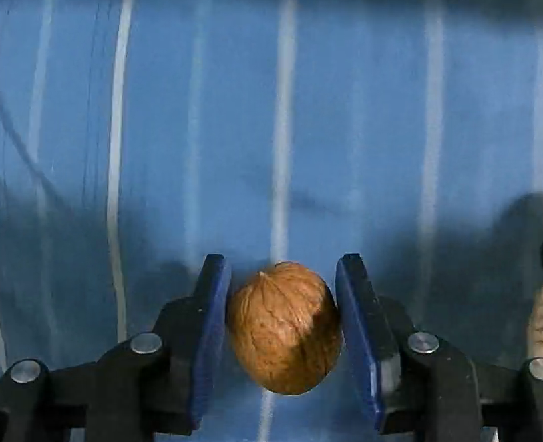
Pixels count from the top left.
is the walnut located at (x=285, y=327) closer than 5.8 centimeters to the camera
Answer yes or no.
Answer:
no
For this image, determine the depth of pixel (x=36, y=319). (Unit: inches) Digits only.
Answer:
6.1
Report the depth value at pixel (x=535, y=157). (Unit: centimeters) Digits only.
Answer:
16.6
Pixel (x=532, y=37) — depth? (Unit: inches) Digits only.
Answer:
6.0
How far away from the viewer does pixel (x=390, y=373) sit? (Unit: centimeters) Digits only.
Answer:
7.4
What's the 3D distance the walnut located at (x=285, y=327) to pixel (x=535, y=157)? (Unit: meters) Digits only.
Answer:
0.146
